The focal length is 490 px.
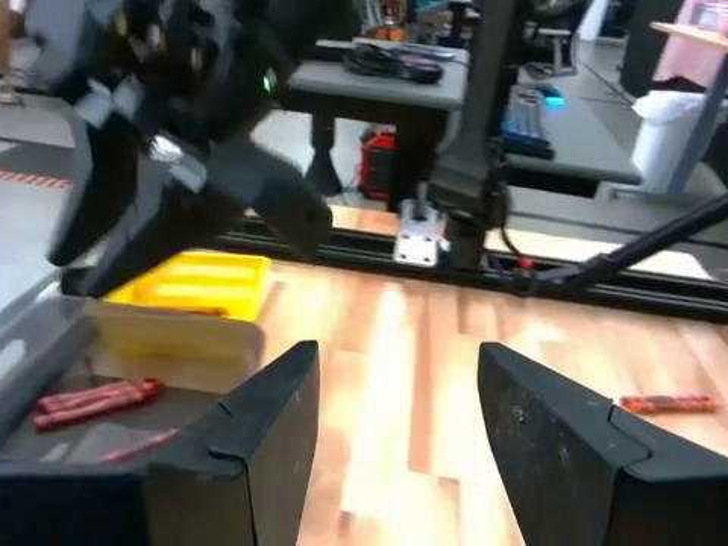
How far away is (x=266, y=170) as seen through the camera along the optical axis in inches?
7.61

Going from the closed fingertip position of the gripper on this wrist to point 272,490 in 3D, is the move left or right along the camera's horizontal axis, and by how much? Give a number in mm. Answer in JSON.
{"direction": "left", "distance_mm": 21}

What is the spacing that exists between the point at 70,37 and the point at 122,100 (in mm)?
42

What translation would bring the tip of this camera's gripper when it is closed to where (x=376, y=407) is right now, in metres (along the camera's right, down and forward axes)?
(0.003, 0.100, 0.329)

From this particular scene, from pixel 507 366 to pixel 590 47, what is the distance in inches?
258.96

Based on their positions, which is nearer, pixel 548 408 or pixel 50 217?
pixel 548 408

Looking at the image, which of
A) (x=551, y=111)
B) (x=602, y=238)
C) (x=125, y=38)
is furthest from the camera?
(x=602, y=238)

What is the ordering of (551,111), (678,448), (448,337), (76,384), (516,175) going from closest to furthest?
1. (678,448)
2. (76,384)
3. (448,337)
4. (516,175)
5. (551,111)

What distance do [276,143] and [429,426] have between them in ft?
10.401

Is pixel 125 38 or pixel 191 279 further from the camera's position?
pixel 191 279

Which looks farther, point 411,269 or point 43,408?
point 411,269

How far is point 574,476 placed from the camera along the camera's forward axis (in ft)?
0.227

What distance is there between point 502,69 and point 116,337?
450mm

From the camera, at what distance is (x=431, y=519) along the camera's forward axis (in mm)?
353

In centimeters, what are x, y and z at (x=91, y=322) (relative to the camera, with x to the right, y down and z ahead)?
(-24.3, 4.4, 43.2)

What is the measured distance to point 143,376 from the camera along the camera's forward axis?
0.436 metres

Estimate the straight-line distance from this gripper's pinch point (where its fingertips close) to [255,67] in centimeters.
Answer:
18.2

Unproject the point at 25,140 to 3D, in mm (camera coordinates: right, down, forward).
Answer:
(-2199, -861, 3130)

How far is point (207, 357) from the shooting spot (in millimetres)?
436

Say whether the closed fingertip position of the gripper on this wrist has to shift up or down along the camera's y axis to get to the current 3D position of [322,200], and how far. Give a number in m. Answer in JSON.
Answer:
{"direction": "up", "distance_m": 0.052}

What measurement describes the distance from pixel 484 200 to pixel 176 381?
0.366 metres

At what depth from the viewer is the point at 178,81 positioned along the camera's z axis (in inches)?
8.55

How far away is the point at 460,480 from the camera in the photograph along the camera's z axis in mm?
382

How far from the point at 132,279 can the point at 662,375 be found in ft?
1.672

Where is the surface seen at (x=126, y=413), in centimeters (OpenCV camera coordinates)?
(-19.9, 11.8, 40.5)

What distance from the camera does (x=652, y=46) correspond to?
4.551m

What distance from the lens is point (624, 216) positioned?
2.875 meters
